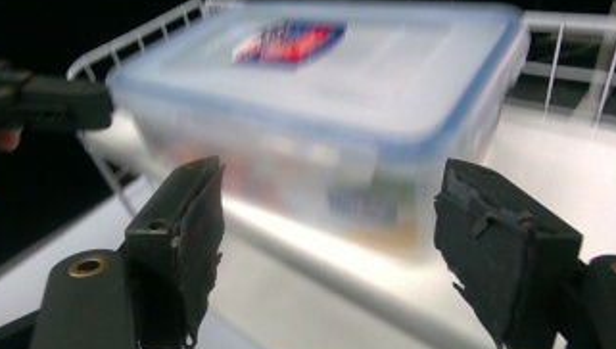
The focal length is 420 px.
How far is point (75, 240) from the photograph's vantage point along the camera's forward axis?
1.754ft

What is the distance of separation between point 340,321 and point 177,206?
1.061 feet

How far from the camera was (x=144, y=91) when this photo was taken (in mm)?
210

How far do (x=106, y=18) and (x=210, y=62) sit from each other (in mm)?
1004

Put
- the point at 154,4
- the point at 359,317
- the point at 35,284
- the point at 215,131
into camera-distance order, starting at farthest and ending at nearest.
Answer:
the point at 154,4 → the point at 35,284 → the point at 359,317 → the point at 215,131

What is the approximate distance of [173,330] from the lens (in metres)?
0.074

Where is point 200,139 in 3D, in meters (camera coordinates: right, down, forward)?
(-0.053, -0.018, 0.205)

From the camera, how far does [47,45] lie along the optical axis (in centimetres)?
95.8

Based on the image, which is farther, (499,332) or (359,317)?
(359,317)

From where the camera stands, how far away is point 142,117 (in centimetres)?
21.9

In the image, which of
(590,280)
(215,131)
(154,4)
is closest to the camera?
(590,280)

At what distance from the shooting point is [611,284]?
0.212 ft

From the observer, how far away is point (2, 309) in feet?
1.524

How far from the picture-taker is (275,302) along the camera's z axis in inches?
15.62

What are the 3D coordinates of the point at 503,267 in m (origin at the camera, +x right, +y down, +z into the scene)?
(0.036, 0.017, 0.079)

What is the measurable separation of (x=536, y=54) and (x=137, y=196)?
6.007 feet

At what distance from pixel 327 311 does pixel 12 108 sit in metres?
0.290

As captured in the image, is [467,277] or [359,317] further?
[359,317]

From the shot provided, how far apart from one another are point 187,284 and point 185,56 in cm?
19.1

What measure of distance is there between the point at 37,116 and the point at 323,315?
0.911 ft

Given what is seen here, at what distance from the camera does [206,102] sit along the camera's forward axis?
0.629 feet

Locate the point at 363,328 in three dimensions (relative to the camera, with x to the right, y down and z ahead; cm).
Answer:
(4.7, 13.2, 36.0)

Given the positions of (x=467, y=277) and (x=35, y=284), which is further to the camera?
(x=35, y=284)
